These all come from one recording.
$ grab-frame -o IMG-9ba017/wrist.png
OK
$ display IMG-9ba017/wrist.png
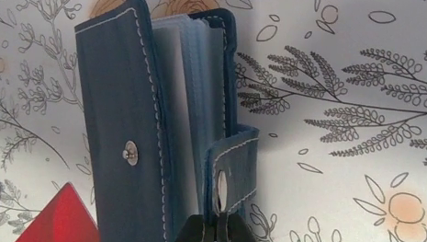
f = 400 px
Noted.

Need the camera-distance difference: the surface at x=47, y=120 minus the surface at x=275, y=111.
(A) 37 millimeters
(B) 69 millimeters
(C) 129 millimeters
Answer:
(B) 69 millimeters
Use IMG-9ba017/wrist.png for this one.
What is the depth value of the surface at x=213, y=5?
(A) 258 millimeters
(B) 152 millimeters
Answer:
(B) 152 millimeters
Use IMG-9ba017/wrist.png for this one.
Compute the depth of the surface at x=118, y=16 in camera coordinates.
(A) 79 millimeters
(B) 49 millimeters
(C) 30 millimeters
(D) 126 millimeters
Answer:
(D) 126 millimeters
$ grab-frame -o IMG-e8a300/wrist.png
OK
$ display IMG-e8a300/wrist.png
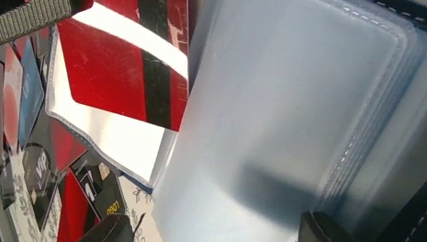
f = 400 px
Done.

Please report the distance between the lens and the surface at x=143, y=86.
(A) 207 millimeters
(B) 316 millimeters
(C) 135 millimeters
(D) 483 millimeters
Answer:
(C) 135 millimeters
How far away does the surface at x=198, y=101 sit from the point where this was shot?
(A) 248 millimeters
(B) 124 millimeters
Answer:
(B) 124 millimeters
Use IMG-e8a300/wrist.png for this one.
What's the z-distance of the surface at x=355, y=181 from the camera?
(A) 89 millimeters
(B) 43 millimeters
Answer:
(A) 89 millimeters
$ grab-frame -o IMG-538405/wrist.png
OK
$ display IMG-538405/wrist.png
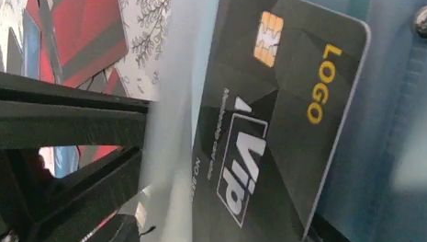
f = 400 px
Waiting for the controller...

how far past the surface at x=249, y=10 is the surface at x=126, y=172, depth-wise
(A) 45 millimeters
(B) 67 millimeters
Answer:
(A) 45 millimeters
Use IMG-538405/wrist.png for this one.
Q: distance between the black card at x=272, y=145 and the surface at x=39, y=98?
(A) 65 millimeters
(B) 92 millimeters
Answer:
(B) 92 millimeters
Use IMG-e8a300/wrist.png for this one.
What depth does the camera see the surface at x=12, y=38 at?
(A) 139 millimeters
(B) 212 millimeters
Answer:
(A) 139 millimeters
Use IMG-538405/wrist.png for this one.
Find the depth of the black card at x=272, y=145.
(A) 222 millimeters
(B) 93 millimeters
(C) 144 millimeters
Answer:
(B) 93 millimeters
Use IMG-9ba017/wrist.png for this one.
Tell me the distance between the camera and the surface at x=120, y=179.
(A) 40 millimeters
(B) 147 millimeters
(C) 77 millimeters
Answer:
(B) 147 millimeters
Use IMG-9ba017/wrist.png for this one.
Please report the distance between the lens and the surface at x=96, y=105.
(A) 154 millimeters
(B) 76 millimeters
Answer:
(A) 154 millimeters
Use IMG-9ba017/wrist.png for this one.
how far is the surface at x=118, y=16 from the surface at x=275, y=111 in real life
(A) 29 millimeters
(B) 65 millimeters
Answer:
(B) 65 millimeters
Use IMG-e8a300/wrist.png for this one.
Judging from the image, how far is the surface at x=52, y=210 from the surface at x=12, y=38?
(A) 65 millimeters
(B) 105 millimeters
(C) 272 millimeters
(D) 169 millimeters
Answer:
(D) 169 millimeters
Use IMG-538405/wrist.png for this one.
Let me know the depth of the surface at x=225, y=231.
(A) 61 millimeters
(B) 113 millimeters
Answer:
(B) 113 millimeters
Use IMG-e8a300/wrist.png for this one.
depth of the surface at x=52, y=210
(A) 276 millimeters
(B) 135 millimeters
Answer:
(A) 276 millimeters
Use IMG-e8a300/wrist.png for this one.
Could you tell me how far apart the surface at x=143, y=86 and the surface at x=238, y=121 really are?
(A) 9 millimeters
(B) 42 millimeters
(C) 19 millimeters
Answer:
(B) 42 millimeters
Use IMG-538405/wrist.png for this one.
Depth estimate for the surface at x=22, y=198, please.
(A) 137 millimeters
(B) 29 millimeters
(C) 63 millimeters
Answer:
(A) 137 millimeters
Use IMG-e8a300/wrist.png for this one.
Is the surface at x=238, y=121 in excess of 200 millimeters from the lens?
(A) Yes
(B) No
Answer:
(B) No
